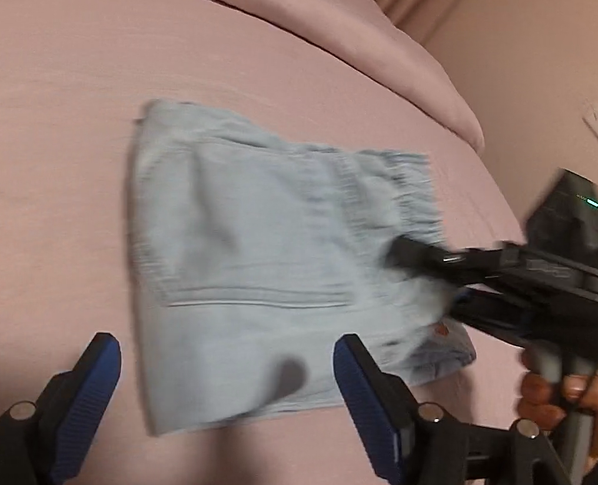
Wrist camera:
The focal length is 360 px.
Operator: So how far away from us is point (464, 35) in this picture?
Robot: Approximately 1348 mm
Operator: depth from camera for point (281, 437)
Robot: Approximately 171 mm
Operator: Determine whether point (49, 261) is positioned at a distance of less than 300 mm from the camera.
Robot: Yes
Operator: Which is closest to the camera between point (42, 122) and point (248, 97)?
Robot: Point (42, 122)
Operator: Measure the straight-line distance from point (285, 80) to point (49, 261).
Robot: Approximately 376 mm
Operator: Length of the straight line joining point (281, 437) and point (230, 36)?
Robot: Approximately 462 mm
